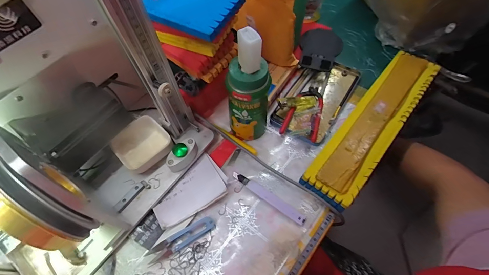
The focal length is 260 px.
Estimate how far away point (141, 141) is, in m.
0.416
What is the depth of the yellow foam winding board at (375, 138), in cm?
44.2
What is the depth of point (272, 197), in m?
0.404
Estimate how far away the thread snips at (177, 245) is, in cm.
37.8
